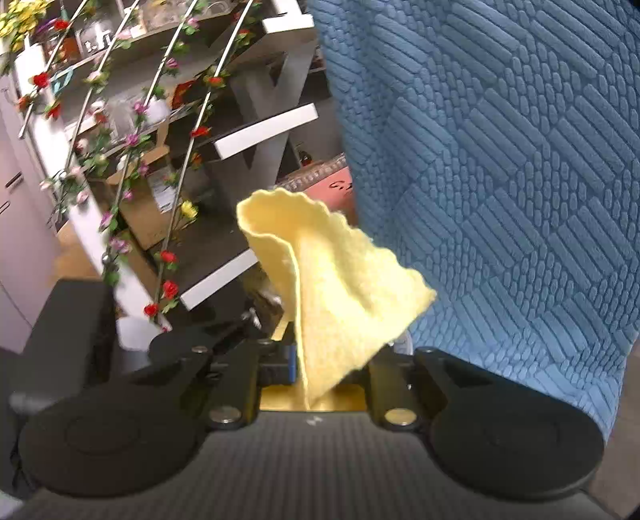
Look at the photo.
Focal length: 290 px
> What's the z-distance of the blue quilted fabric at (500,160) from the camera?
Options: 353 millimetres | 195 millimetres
195 millimetres
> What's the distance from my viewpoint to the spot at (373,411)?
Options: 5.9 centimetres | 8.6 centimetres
5.9 centimetres
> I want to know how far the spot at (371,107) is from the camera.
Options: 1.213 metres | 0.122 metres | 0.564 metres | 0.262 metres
0.262 metres
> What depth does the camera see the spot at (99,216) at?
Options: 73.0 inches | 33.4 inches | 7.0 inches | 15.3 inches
15.3 inches
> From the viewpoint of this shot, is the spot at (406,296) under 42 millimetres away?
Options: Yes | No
No
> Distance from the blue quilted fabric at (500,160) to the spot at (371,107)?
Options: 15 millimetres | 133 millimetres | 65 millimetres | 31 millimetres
133 millimetres
